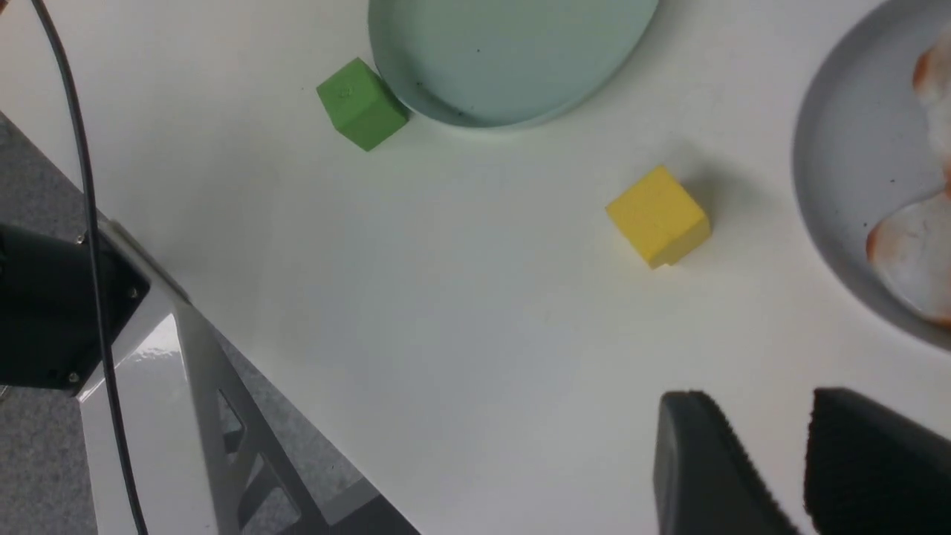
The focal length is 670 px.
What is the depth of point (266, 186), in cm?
45.9
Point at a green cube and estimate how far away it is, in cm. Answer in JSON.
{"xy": [365, 108], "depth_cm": 39.8}
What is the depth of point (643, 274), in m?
0.35
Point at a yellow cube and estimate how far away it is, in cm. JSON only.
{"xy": [658, 216], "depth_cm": 31.8}
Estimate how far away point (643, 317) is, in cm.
34.6
